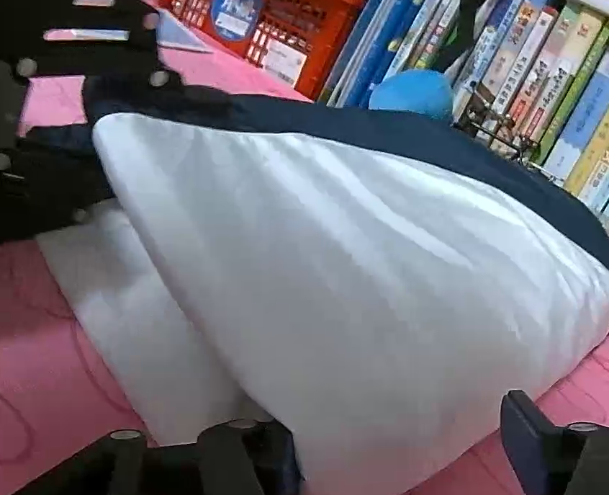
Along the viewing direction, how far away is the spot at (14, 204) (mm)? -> About 212 mm from the camera.
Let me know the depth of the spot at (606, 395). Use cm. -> I'd say 28.4 cm.
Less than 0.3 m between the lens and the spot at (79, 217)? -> yes
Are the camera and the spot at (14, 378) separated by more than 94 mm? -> yes
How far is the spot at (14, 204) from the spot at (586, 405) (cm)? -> Just about 31.1 cm.
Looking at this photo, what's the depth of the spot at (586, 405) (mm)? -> Close to 268 mm.
